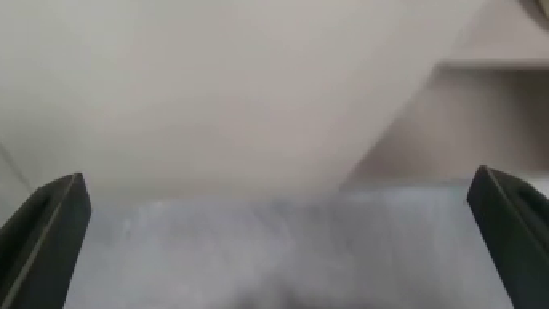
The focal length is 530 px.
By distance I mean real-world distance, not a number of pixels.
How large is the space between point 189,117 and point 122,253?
35.9 cm

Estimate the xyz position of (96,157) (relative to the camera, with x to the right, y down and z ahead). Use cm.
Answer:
(-17.7, 0.3, 51.5)

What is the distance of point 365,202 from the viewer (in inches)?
34.20

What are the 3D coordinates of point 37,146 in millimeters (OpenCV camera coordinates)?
(-218, -8, 474)

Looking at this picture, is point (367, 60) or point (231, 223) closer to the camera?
point (367, 60)

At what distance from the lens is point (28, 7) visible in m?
0.318

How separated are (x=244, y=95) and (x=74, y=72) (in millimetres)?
138

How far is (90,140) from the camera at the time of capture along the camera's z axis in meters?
0.478

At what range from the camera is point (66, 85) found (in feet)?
1.301

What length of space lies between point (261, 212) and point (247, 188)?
17.4cm

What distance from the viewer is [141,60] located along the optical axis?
1.257 ft

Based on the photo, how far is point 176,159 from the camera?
549 millimetres

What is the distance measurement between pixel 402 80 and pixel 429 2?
10.2 centimetres

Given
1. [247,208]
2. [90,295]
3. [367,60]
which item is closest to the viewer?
[367,60]

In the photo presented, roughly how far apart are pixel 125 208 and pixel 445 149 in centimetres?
47.6

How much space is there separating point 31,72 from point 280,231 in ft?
1.673

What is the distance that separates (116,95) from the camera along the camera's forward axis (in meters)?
0.419

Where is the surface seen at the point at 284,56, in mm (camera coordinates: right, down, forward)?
(6, -73, 410)

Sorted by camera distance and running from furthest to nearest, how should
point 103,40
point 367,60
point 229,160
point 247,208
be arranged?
point 247,208 → point 229,160 → point 367,60 → point 103,40

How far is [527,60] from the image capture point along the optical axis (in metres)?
0.499

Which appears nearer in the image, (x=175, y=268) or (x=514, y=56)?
(x=514, y=56)

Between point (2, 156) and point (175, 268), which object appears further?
point (175, 268)

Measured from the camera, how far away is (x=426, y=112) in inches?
31.32
